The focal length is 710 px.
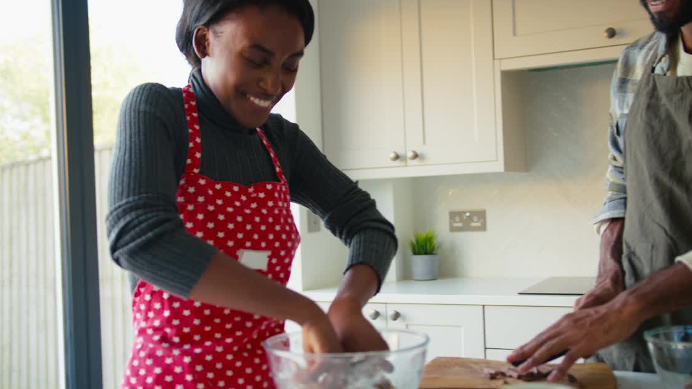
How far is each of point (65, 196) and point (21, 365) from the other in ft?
1.58

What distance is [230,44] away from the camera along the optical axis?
3.39ft

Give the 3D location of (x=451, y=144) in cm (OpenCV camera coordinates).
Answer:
(40, -19, 271)

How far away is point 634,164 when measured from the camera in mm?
1340

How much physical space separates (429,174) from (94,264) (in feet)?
4.21

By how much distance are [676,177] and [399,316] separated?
56.6 inches

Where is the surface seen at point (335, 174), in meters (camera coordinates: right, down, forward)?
(-0.02, -0.03, 1.26)

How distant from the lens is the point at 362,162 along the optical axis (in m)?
2.85

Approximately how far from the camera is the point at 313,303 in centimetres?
88

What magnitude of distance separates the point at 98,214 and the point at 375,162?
1114 mm

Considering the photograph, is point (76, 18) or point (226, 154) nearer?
point (226, 154)

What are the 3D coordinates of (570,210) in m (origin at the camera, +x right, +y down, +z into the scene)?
(0.90, 0.07, 2.86)

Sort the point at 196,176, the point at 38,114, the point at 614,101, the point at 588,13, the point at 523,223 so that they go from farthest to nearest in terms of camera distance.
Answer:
1. the point at 523,223
2. the point at 588,13
3. the point at 38,114
4. the point at 614,101
5. the point at 196,176

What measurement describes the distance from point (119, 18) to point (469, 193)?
61.6 inches

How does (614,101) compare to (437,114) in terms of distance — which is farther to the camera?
(437,114)

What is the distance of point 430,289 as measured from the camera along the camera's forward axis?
8.72 ft

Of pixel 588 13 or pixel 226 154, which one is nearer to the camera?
pixel 226 154

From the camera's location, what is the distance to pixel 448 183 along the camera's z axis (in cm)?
308

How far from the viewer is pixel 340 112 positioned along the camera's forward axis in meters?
2.91

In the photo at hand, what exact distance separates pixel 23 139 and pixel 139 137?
1.23 m

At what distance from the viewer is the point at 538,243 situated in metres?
2.92

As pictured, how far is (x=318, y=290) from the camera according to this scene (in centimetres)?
280

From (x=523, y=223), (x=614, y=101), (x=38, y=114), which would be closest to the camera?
(x=614, y=101)
